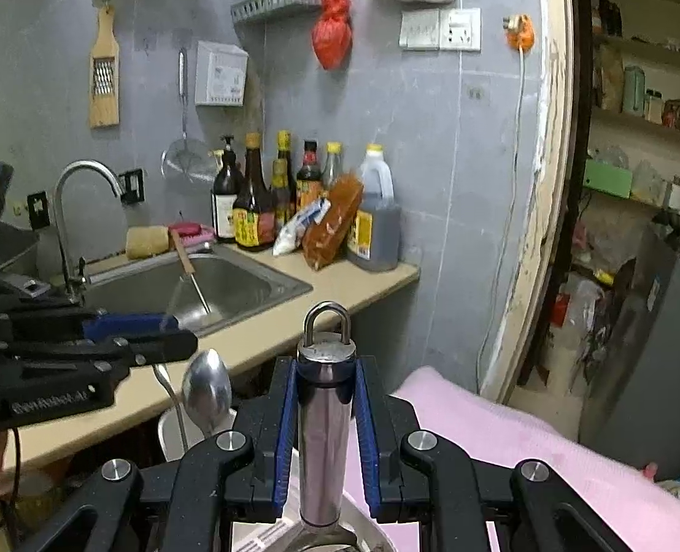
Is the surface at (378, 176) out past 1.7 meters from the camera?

no

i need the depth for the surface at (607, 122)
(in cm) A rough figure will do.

138 centimeters

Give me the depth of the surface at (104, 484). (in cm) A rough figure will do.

6 centimeters

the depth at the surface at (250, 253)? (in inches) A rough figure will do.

33 inches

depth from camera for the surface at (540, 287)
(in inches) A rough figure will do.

27 inches

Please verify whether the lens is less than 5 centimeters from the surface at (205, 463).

no

